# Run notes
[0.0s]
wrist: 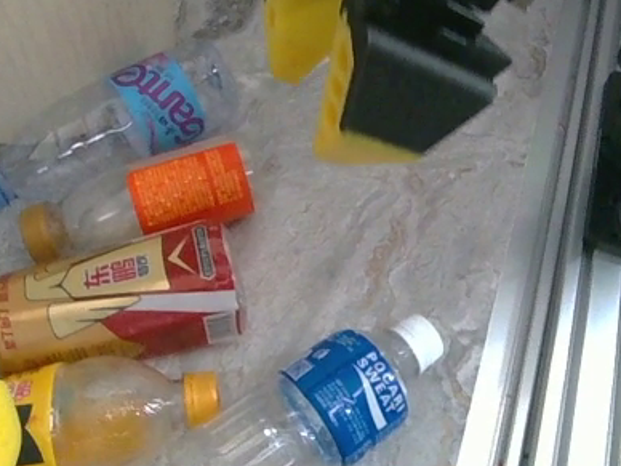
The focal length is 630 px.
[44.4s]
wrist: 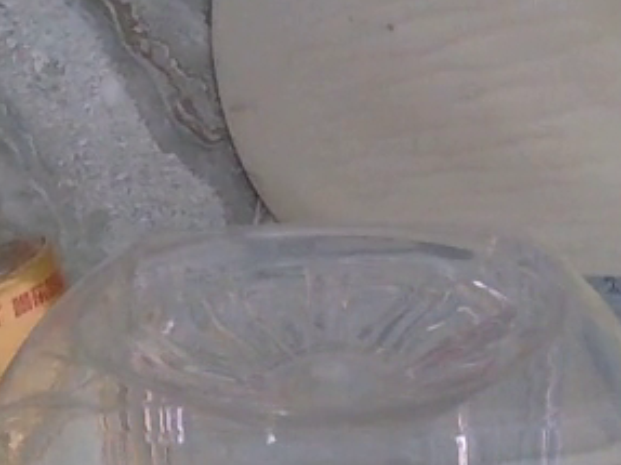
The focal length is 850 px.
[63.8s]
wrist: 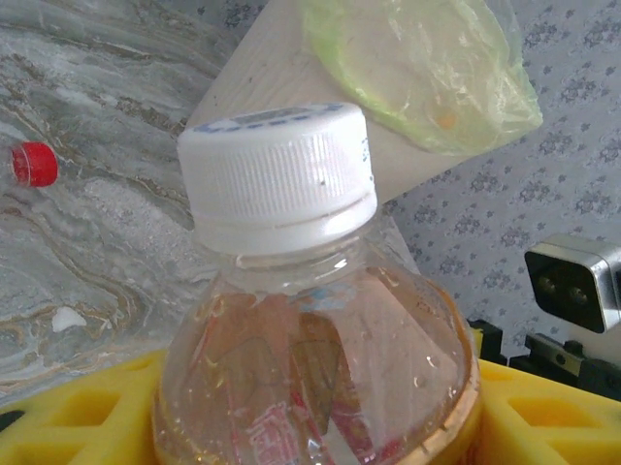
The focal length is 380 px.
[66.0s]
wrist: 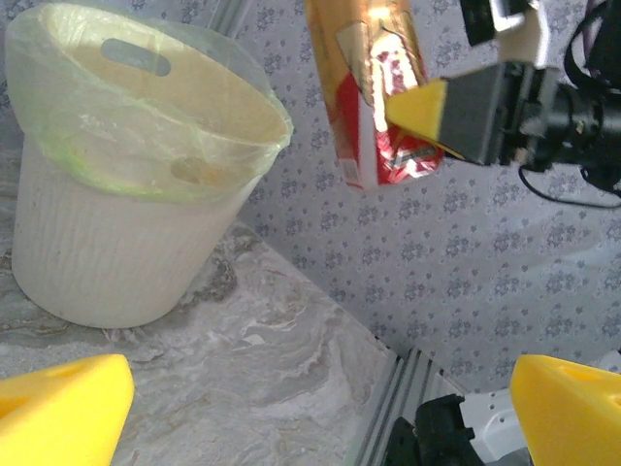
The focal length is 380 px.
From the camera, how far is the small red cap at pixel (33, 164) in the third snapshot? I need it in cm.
26.2 centimeters.

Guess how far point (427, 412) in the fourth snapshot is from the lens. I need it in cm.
49.1 centimeters.

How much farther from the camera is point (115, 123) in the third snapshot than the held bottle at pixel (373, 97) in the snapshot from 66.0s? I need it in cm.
14.0 centimeters.

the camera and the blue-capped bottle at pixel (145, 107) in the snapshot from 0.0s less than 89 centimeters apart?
Yes.

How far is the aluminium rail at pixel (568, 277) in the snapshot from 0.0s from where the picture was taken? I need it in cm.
44.6 centimeters.

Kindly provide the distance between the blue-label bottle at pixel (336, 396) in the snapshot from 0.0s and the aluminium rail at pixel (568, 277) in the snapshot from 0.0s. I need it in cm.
21.4 centimeters.

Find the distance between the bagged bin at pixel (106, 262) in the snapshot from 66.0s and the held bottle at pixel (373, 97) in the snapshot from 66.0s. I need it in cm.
31.9 centimeters.

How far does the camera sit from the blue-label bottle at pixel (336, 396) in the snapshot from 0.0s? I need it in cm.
32.7 centimeters.

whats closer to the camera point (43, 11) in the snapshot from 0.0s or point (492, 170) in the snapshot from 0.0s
Point (43, 11) in the snapshot from 0.0s.

